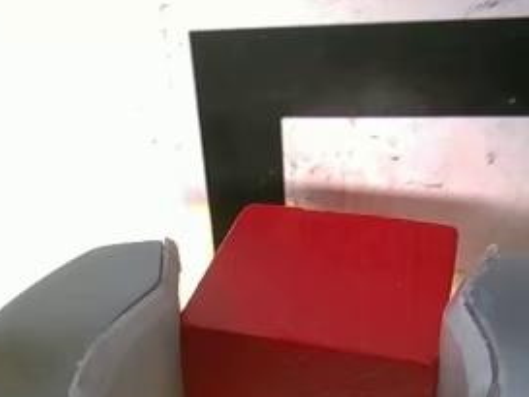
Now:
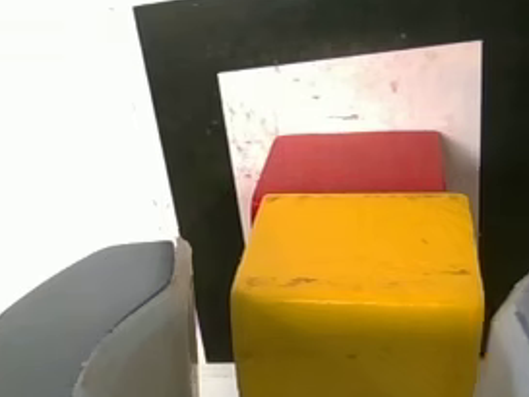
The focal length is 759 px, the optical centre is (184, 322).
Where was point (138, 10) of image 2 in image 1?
[195, 36]
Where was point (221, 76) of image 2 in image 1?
[286, 122]
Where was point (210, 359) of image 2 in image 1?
out of view
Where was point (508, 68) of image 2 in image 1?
out of view
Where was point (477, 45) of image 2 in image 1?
out of view
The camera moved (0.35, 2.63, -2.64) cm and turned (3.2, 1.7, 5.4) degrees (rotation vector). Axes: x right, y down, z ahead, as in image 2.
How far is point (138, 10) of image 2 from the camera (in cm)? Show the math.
In image 1: (195, 36)
Lens distortion: small
Without the rotation = (195, 36) rotated by (-3.2, -1.7, -5.4) degrees = (148, 85)
Parallax in y = 85 - 10 = 75 px
Pixels from centre = 85 - 322 = -237 px
Depth = (focal length * move down - pixels from centre * move ahead) / parallax = (759 * 2.63 - (-237) * (-2.64)) / 75 = (1996.17 - 625.68) / 75 = 1370.49 / 75 = 18.3 cm
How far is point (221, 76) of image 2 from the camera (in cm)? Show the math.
In image 1: (286, 122)
Lens distortion: small
Without the rotation = (286, 122) rotated by (-3.2, -1.7, -5.4) degrees = (245, 160)
Parallax in y = 160 - 76 = 84 px
Pixels from centre = 160 - 322 = -162 px
Depth = (focal length * move down - pixels from centre * move ahead) / parallax = (759 * 2.63 - (-162) * (-2.64)) / 84 = (1996.17 - 427.68) / 84 = 1568.49 / 84 = 18.7 cm
